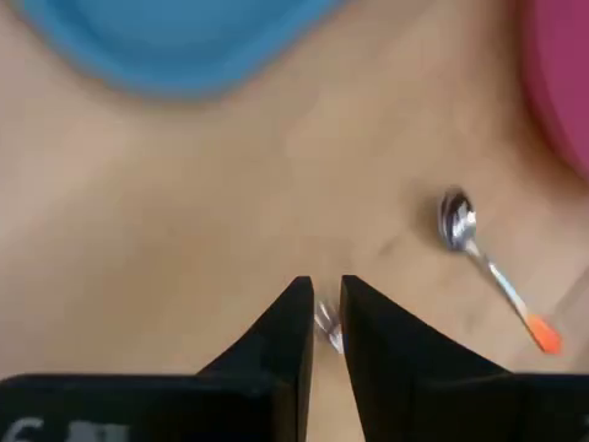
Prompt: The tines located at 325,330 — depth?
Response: 247 millimeters

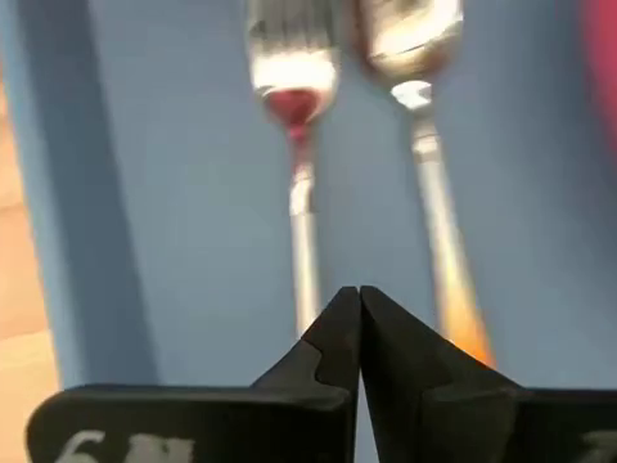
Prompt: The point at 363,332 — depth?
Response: 86 millimeters

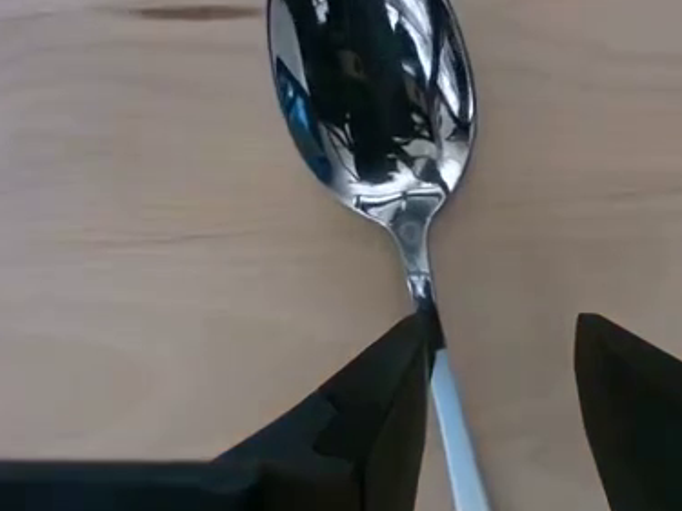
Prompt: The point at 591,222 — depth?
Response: 112 millimeters

